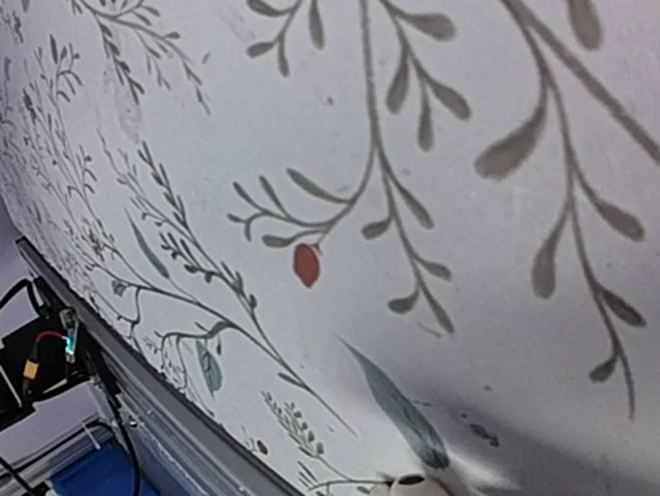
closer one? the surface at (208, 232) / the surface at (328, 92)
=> the surface at (328, 92)
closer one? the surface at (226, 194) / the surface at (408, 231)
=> the surface at (408, 231)
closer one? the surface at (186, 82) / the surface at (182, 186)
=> the surface at (186, 82)
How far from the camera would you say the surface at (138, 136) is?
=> 13.6 centimetres
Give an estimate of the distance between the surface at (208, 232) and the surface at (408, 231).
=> 6.5 centimetres
